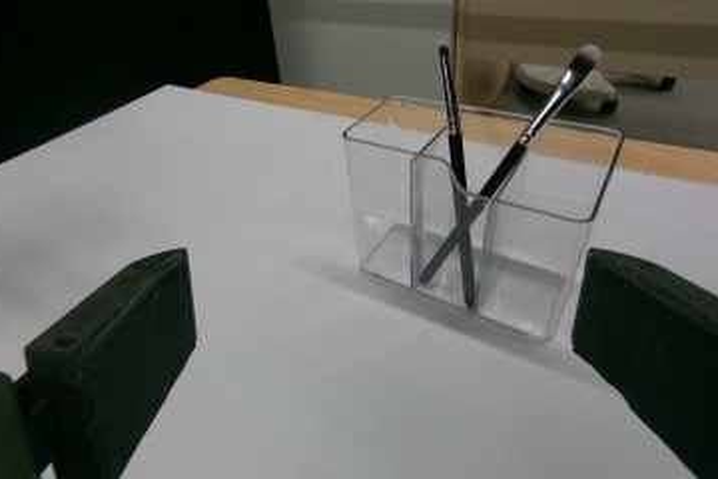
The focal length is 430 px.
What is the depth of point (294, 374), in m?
0.240
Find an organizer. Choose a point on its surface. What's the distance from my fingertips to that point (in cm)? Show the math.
Where the fingertips would meet: at (378, 272), depth ≈ 11.2 cm
Organizer: at (531, 226), depth ≈ 19.6 cm
Ahead = object depth - fingertip depth = 19.6 - 11.2 = 8.4 cm
Right of the fingertips ≈ 7.6 cm
Down from the fingertips ≈ -1.5 cm
Distance = √(ahead² + right² + down²) = √(8.4² + 7.6² + (-1.5)²) = 11.4 cm
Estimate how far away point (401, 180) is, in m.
0.225
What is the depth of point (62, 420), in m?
0.059
